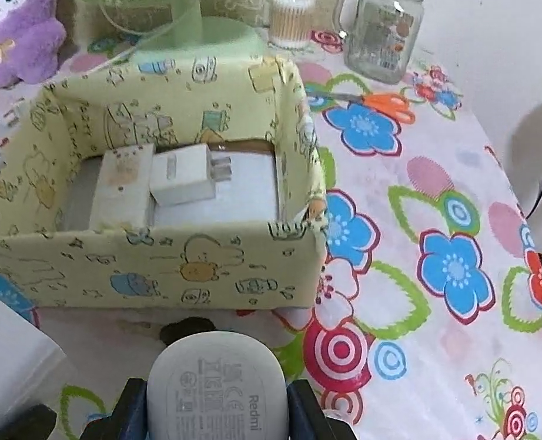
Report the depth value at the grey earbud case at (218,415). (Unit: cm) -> 9.2 centimeters
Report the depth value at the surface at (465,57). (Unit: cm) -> 52.6 centimeters
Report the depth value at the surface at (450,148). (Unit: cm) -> 36.5 centimeters
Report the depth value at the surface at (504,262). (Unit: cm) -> 28.7 centimeters
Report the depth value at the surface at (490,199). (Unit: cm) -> 33.1 centimeters
